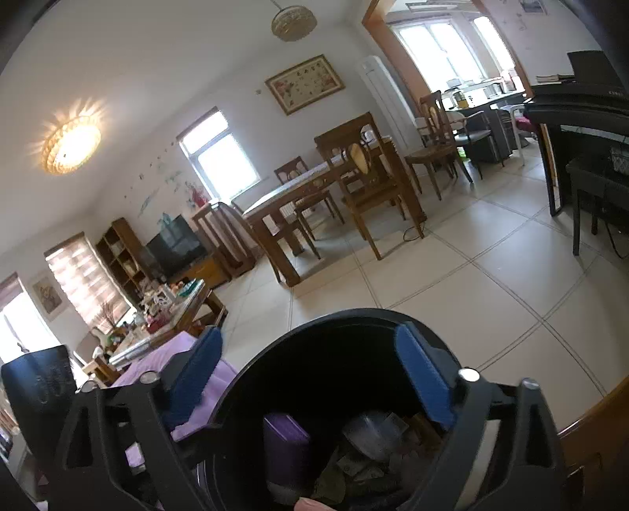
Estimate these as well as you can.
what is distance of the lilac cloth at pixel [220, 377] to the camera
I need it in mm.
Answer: 381
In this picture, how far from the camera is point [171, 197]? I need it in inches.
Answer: 128.9
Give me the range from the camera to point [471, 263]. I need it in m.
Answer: 1.143
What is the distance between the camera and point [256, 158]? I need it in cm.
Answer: 310.1
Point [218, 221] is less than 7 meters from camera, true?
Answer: Yes.
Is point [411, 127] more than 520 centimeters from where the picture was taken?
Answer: No.
